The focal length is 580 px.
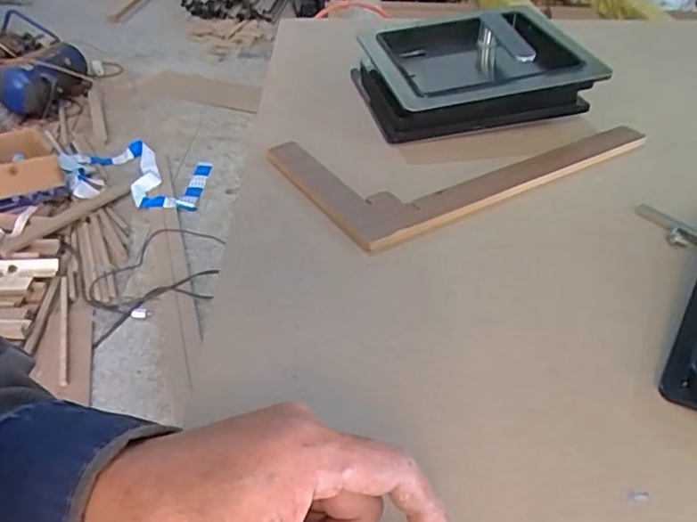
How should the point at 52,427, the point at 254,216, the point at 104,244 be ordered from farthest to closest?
the point at 104,244 → the point at 254,216 → the point at 52,427

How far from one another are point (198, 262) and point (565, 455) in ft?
6.619

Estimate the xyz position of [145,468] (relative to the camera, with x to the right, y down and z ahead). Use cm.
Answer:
(-8.3, 8.5, 23.7)

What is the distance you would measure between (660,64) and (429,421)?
0.672 m

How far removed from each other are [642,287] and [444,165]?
21.0cm

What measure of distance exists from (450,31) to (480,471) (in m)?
0.541

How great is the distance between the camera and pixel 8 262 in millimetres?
2022

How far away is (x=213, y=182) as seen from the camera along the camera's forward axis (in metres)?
2.744

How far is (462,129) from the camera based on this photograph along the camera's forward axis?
59.0 cm

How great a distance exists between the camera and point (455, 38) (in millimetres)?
684

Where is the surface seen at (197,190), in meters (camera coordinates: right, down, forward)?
(-0.696, -0.326, 2.668)

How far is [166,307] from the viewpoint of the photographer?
199.2 cm

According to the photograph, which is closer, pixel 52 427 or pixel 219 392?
pixel 52 427

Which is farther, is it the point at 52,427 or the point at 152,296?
the point at 152,296

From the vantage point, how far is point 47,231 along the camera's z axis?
225.9cm

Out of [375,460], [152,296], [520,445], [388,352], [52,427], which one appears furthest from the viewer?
[152,296]

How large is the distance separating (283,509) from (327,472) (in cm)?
2.2

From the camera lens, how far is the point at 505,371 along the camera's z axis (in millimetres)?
359

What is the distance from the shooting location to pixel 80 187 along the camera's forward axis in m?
2.516

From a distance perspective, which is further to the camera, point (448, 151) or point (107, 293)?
point (107, 293)

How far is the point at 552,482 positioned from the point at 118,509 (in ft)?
0.694

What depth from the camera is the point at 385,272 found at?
17.20 inches

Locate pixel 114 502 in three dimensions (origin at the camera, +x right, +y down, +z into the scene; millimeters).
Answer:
(-94, 98, 234)
